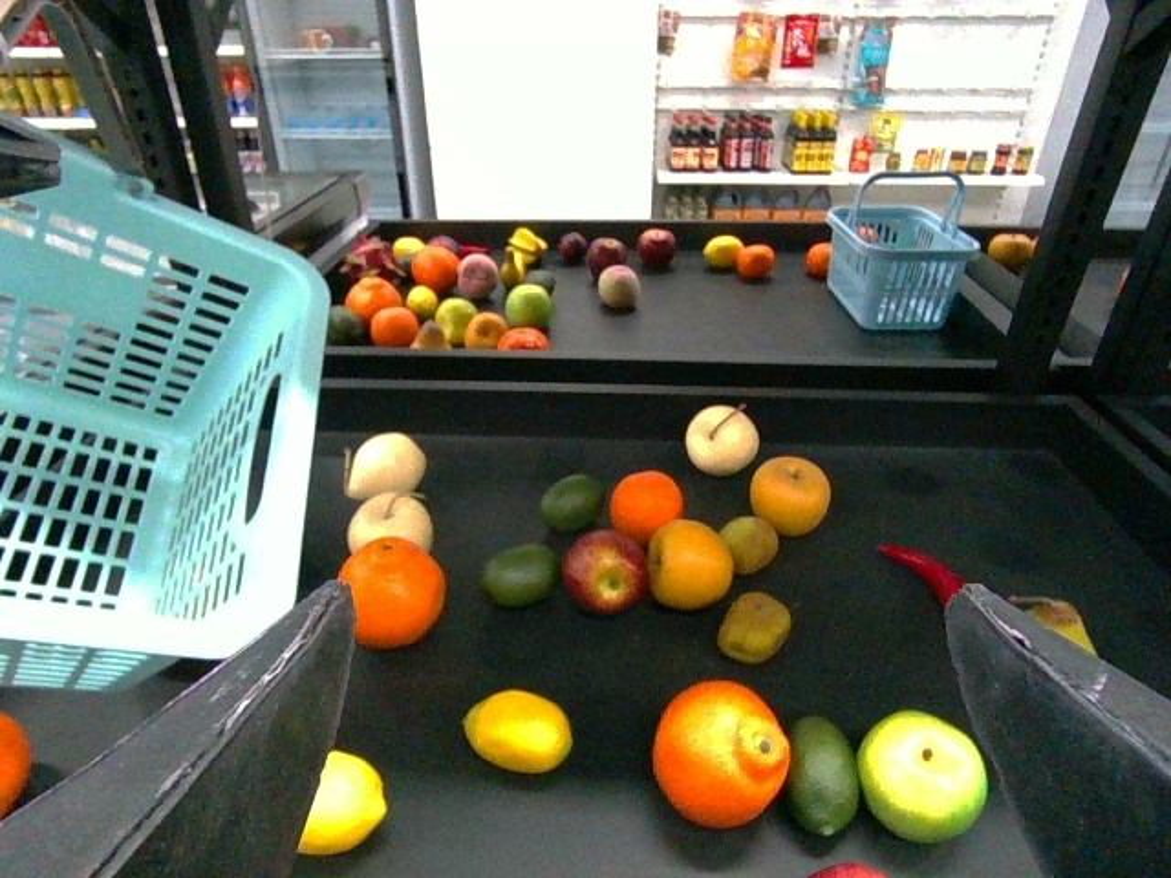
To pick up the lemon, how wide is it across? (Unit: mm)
The physical width of the lemon comes out to 84 mm.
